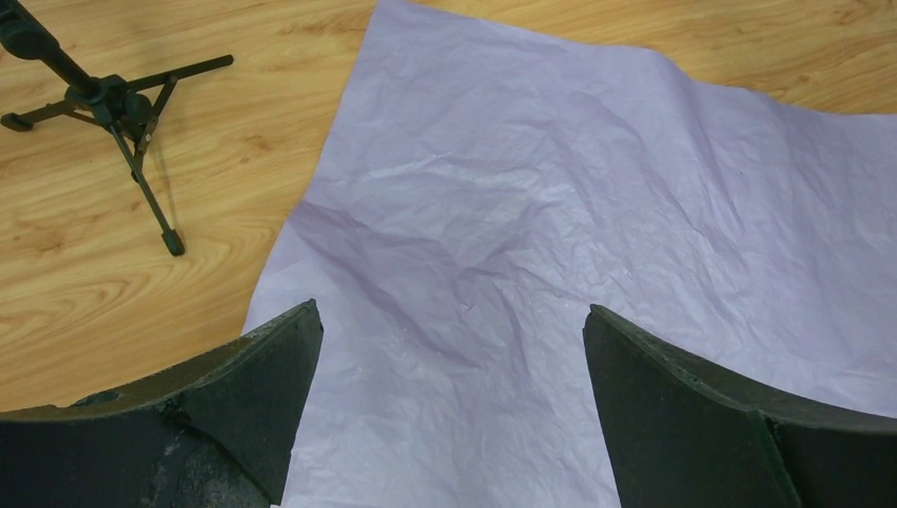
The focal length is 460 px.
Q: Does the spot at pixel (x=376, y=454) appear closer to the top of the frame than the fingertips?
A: no
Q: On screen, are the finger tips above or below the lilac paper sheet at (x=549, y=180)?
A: below
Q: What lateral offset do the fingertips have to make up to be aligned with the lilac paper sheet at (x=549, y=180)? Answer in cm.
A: right by 8.5 cm
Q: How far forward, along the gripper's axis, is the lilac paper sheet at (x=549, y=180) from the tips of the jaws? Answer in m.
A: ~0.236 m
